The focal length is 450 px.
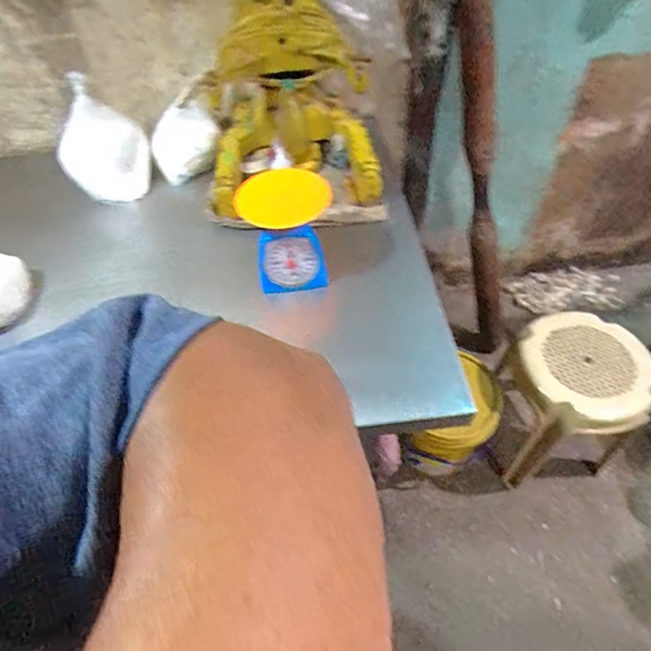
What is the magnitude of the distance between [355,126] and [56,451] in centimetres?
98.2

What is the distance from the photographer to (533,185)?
149.6 cm

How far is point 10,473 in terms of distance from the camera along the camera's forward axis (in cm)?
14.2

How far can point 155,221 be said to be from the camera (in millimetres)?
1108

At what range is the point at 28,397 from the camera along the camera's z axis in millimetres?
160

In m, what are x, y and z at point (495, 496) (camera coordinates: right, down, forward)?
(0.518, 0.521, 1.382)

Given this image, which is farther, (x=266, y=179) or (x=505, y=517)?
(x=505, y=517)

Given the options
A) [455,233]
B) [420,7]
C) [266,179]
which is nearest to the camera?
[266,179]

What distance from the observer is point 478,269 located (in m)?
1.468

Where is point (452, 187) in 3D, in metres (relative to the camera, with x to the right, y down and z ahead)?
(0.405, -0.442, 1.444)

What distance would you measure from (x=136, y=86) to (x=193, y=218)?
1.455ft

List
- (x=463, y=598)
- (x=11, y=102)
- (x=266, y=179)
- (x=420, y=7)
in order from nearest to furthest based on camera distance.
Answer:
(x=266, y=179) → (x=420, y=7) → (x=11, y=102) → (x=463, y=598)

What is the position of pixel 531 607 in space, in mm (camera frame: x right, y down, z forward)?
(555, 763, 1222)

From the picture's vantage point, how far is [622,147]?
140.4 centimetres

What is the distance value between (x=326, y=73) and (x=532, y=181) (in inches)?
33.17

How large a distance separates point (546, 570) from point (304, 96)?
1.359m

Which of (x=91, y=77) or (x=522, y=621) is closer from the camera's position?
(x=91, y=77)

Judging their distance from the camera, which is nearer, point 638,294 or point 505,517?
point 505,517

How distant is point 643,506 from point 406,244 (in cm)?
115.0

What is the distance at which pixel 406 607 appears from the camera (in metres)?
1.221

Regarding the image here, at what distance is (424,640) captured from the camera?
46.20 inches

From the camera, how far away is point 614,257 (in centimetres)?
184.4

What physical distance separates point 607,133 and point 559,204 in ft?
0.929
